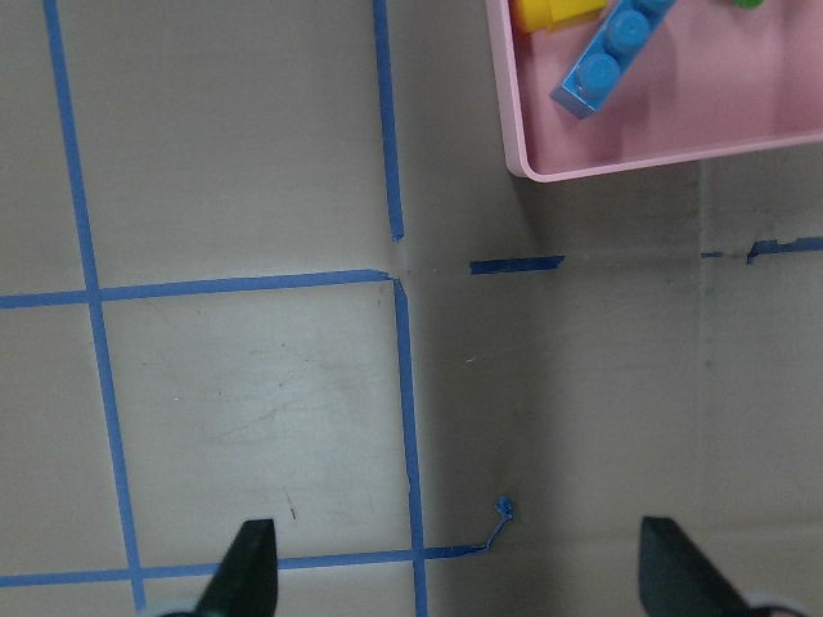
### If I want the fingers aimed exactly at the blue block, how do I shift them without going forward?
right 10.2 centimeters / up 18.2 centimeters

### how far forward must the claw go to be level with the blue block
around 25.0 centimeters

